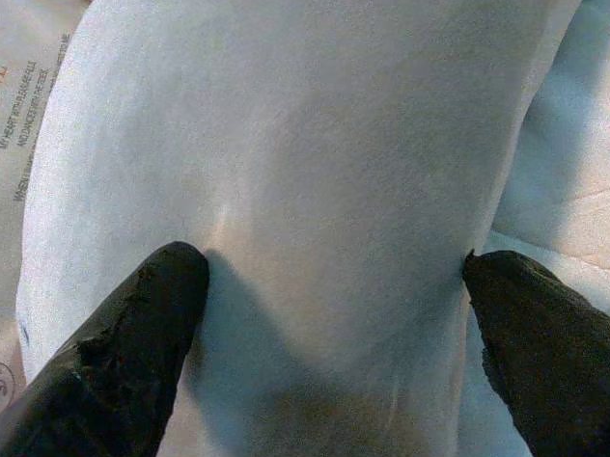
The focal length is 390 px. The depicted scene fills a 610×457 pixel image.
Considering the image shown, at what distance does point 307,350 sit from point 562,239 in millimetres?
105

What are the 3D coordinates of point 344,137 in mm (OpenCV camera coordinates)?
(10, -22, 95)

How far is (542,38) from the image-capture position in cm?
10.2

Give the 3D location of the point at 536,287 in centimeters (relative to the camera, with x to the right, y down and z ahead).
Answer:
(4.7, 1.2, 8.0)

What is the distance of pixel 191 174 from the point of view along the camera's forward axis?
0.113 metres

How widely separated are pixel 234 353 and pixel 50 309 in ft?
0.293

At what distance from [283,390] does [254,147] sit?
2.42 inches

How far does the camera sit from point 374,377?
92 mm

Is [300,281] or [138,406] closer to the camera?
[138,406]

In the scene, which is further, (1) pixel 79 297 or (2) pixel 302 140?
(1) pixel 79 297

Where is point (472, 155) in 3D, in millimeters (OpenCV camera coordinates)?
(42, -18, 96)

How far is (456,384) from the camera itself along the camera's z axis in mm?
98

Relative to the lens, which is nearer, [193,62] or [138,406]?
[138,406]

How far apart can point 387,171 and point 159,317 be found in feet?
0.197

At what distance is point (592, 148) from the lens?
5.52 inches

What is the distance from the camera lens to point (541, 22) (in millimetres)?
100

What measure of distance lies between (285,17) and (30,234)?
141 mm

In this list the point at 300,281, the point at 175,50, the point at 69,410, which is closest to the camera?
the point at 69,410

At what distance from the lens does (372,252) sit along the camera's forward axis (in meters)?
0.093

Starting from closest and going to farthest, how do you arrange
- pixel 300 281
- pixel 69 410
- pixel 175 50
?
pixel 69 410
pixel 300 281
pixel 175 50

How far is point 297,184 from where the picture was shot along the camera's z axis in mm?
97

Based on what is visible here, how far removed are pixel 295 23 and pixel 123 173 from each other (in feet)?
0.238

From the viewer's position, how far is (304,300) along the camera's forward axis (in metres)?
0.093
